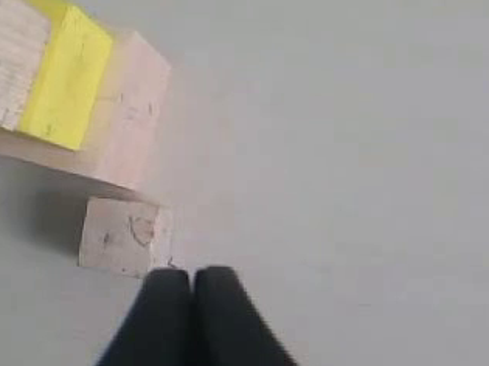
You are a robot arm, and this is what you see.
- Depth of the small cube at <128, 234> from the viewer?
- The camera is 40.9 cm from the small cube at <128, 234>.
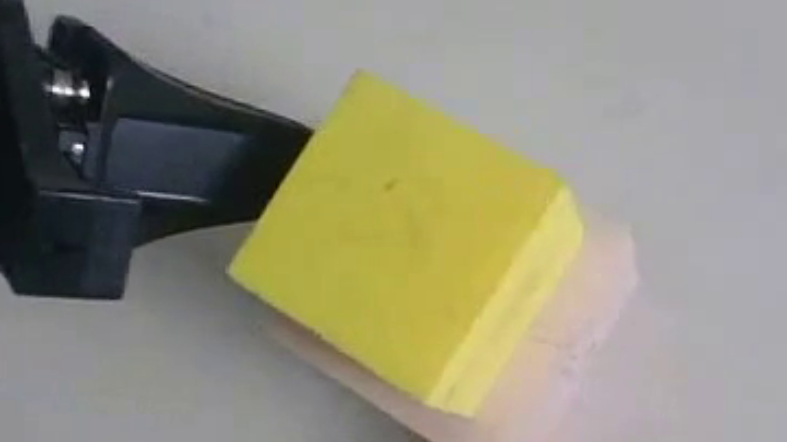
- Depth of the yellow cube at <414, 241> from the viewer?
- The camera is 24.7 cm from the yellow cube at <414, 241>.
